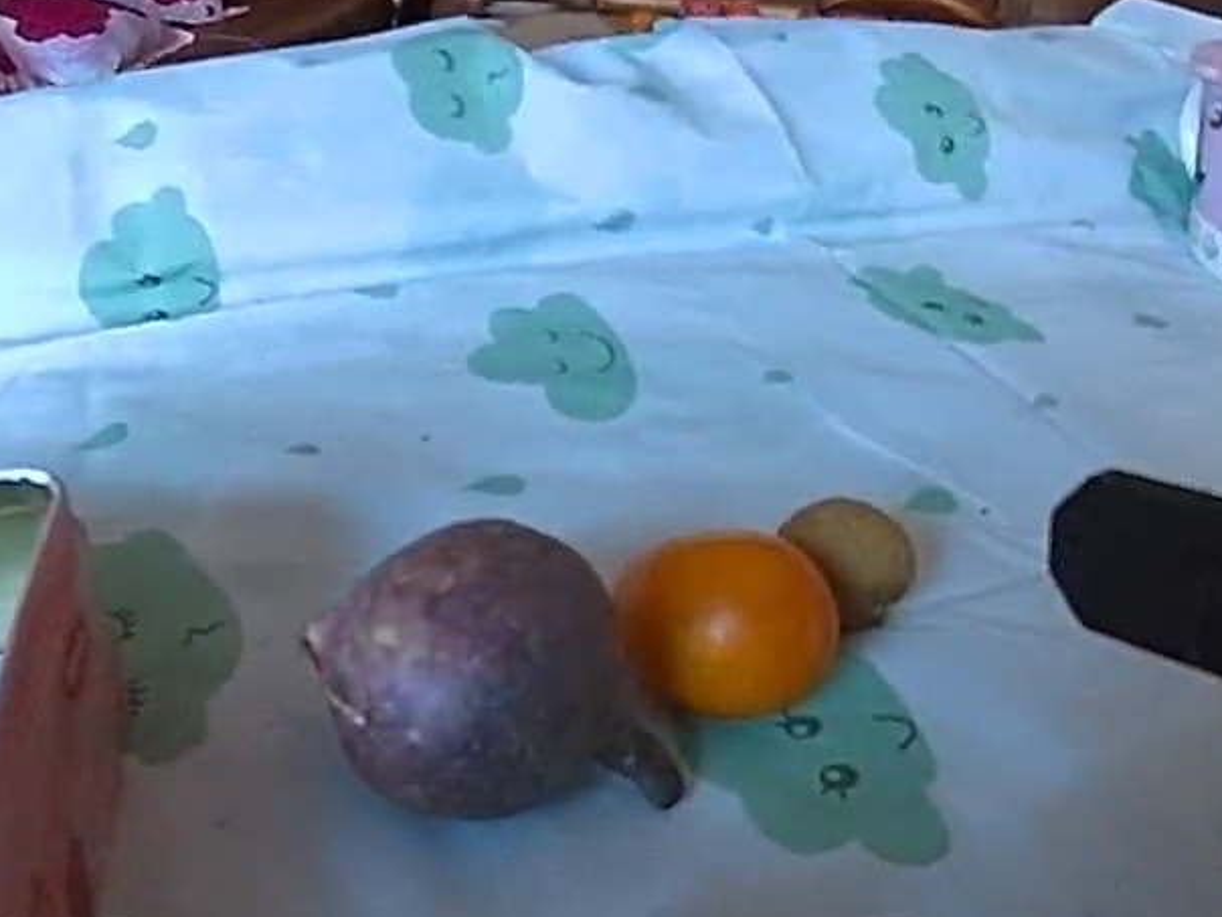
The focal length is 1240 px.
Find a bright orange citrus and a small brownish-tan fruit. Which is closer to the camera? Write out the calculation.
Bright orange citrus: pixel (727, 620), depth ≈ 20.6 cm
Small brownish-tan fruit: pixel (852, 555), depth ≈ 22.7 cm
Comparison: 20.6 < 22.7
Answer: bright orange citrus
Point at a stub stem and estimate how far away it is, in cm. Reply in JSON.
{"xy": [654, 770], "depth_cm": 20.2}
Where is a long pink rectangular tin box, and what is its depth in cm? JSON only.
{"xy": [19, 784], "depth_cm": 15.9}
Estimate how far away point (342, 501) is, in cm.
27.8
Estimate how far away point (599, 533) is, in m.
0.27
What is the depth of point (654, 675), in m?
0.21
